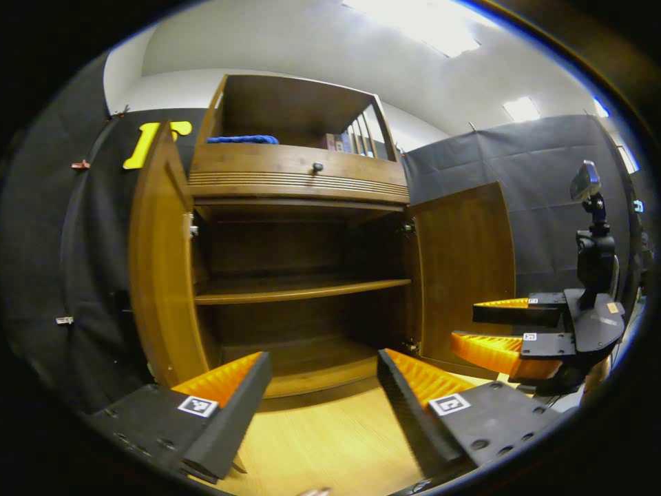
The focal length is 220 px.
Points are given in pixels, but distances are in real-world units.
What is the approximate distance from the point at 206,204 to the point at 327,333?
2.194ft

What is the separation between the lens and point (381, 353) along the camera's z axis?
128mm

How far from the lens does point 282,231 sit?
75.1 cm

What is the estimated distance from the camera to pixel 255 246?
718 mm

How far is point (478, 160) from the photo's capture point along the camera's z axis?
85.7 centimetres

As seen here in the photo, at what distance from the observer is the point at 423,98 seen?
6.092 feet

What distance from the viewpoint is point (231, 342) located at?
2.222ft

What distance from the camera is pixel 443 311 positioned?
17.89 inches

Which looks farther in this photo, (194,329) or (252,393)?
(194,329)

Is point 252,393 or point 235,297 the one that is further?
point 235,297

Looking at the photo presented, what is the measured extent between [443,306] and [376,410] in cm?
32.8

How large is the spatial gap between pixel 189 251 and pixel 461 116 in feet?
10.788

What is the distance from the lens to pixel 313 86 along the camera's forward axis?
0.592 m

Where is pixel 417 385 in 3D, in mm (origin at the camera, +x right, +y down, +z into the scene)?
(44, 76, 83)

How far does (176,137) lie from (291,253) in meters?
0.794

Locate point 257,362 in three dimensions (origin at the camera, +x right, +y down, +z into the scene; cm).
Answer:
(-4.6, 8.2, 11.6)

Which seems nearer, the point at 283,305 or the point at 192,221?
the point at 192,221

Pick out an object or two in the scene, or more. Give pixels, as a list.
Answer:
- pale wooden floor [328,441]
